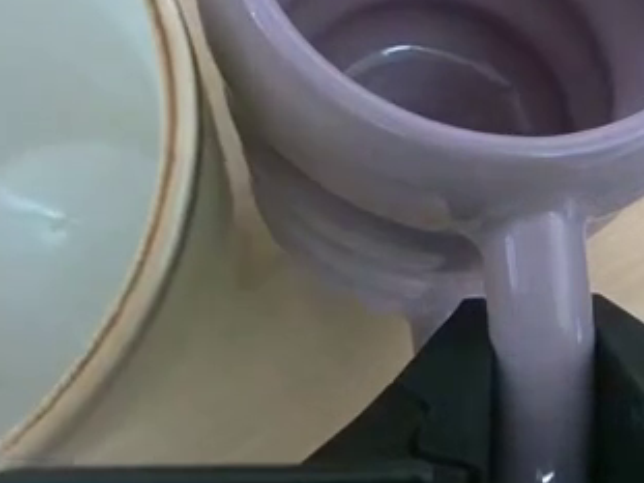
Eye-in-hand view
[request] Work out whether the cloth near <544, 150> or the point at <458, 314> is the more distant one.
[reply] This photo doesn't show any cloth.
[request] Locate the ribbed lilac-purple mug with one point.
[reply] <485, 61>
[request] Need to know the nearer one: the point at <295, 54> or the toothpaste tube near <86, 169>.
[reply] This photo doesn't show any toothpaste tube.
